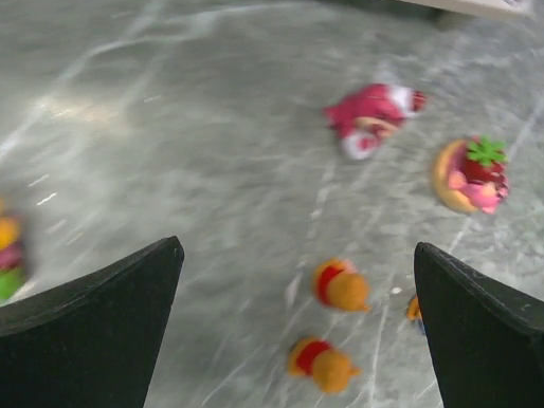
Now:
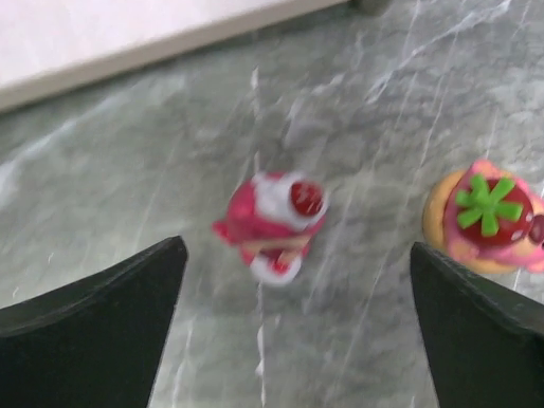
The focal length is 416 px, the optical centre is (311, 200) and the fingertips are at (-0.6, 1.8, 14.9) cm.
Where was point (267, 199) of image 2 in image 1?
[395, 92]
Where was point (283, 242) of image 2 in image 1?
[387, 123]
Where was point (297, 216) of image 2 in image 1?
[409, 109]
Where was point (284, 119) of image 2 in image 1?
[376, 67]
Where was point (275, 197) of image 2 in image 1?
[401, 93]
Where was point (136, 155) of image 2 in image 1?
[291, 46]
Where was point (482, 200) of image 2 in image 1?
[484, 148]
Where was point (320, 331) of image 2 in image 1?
[355, 205]
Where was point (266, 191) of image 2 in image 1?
[394, 89]
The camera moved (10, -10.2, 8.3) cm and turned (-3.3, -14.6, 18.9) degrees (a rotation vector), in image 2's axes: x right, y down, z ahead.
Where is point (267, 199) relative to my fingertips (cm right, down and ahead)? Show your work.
In image 1: (395, 92)
Lens distortion: small
Without the rotation = (395, 92) rotated by (3.3, 14.6, -18.9) degrees = (465, 15)
Parallax in x = 465 - 267 = 198 px
Pixels from centre = 465 - 311 = 154 px
Depth = (focal length * move right - pixels from centre * move ahead) / parallax = (416 * 10 - 154 * 8.3) / 198 = (4160 - 1278.2) / 198 = 2881.8 / 198 = 14.6 cm
Right of the camera = (x - centre x) * depth / focal length = (267 - 311) * 14.6 / 416 = -1.5 cm
Down from the camera = (y - centre y) * depth / focal length = (199 - 200) * 14.6 / 416 = 0.0 cm
Offset = (right, down, depth) - fingertips = (-1.5, 0.0, 14.6) - (-0.6, 1.8, 14.9) = (-0.9, -1.8, -0.3) cm
Between the fingers? maybe
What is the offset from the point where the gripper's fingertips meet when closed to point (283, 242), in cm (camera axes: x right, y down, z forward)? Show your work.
In image 1: (387, 123)
Lens distortion: small
Without the rotation = (387, 123) rotated by (3.3, 14.6, -18.9) degrees = (467, 51)
Parallax in y = 51 - 242 = -191 px
Pixels from centre = 51 - 200 = -149 px
Depth = (focal length * move down - pixels from centre * move ahead) / parallax = (416 * (-10.2) - (-149) * 8.3) / (-191) = (-4243.2 - (-1236.7)) / (-191) = -3006.5 / (-191) = 15.7 cm
Right of the camera = (x - centre x) * depth / focal length = (283 - 311) * 15.7 / 416 = -1.1 cm
Down from the camera = (y - centre y) * depth / focal length = (242 - 200) * 15.7 / 416 = 1.6 cm
Offset = (right, down, depth) - fingertips = (-1.1, 1.6, 15.7) - (-0.6, 1.8, 14.9) = (-0.5, -0.2, 0.8) cm
Between the fingers? maybe
